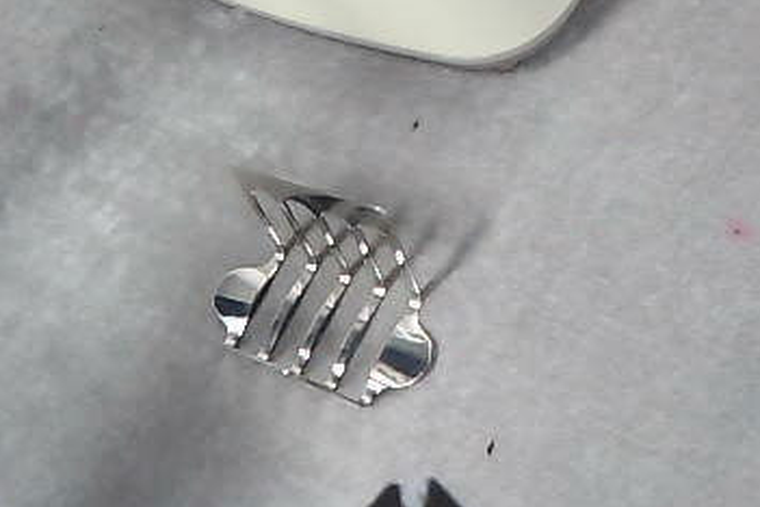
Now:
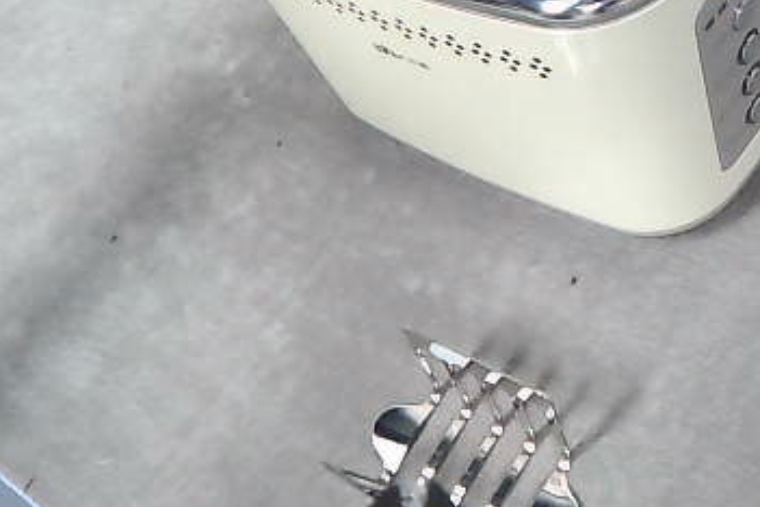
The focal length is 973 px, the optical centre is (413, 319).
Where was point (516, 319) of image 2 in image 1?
[359, 170]
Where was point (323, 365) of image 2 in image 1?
[158, 240]
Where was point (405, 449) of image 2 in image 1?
[249, 314]
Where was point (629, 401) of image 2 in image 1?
[477, 234]
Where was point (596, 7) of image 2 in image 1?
out of view
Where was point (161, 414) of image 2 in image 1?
out of view
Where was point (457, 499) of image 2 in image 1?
[306, 354]
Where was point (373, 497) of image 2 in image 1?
[217, 365]
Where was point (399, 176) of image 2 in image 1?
[230, 45]
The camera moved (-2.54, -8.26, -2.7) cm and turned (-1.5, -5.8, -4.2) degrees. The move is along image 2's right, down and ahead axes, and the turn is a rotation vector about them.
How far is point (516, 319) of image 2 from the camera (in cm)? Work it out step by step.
In image 1: (359, 170)
Lens distortion: small
Corrected for the turn = (359, 170) rotated by (1.5, 5.8, 4.2) degrees = (470, 144)
Shift in y = 144 − 319 = -175 px
Pixels from centre = 144 − 319 = -175 px
Depth = (focal length × move down − pixels from centre × move ahead) / shift = (973 × (-8.26) − (-175) × (-2.7)) / (-175) = (-8036.98 − 472.5) / (-175) = -8509.48 / (-175) = 48.6 cm
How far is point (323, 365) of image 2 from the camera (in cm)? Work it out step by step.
In image 1: (158, 240)
Lens distortion: small
Corrected for the turn = (158, 240) rotated by (1.5, 5.8, 4.2) degrees = (267, 202)
Shift in y = 202 − 365 = -163 px
Pixels from centre = 202 − 319 = -117 px
Depth = (focal length × move down − pixels from centre × move ahead) / shift = (973 × (-8.26) − (-117) × (-2.7)) / (-163) = (-8036.98 − 315.9) / (-163) = -8352.88 / (-163) = 51.2 cm
